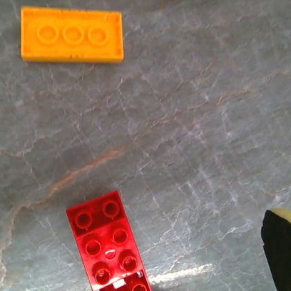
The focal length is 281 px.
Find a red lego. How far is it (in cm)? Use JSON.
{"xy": [109, 242], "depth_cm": 15.7}
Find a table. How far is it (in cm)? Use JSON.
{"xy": [215, 128], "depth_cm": 20.3}
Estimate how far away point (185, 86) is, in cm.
20.3
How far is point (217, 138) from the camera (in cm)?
20.3
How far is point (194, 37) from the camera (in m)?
0.211
